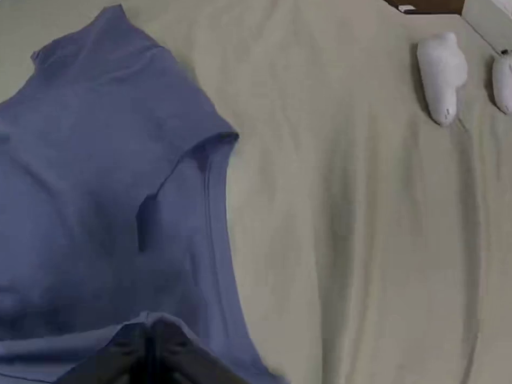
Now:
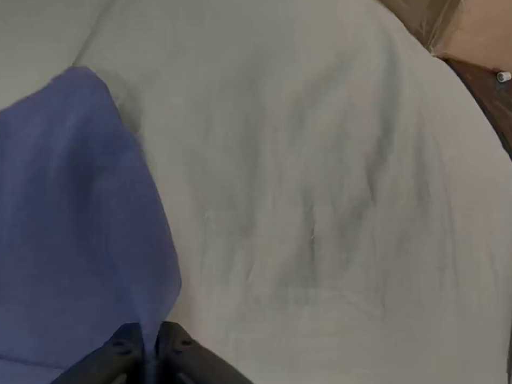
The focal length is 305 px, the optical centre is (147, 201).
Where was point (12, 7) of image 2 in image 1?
[51, 16]
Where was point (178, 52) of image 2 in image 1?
[152, 12]
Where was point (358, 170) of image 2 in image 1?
[251, 30]
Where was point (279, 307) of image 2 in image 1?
[210, 81]
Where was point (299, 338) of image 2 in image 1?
[223, 90]
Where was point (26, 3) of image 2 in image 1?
[60, 12]
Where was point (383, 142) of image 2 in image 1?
[269, 17]
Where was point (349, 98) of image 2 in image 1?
[248, 5]
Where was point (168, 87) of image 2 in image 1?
[148, 26]
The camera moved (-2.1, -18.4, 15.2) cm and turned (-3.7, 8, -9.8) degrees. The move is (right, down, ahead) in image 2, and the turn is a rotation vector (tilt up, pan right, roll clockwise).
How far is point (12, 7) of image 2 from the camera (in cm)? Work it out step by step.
Match in image 1: (51, 16)
Lens distortion: too large to triangulate
Depth by eye ≈ 30.0 cm
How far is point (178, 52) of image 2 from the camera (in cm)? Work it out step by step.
Match in image 1: (152, 12)
Lens distortion: too large to triangulate
Depth by eye ≈ 22.3 cm
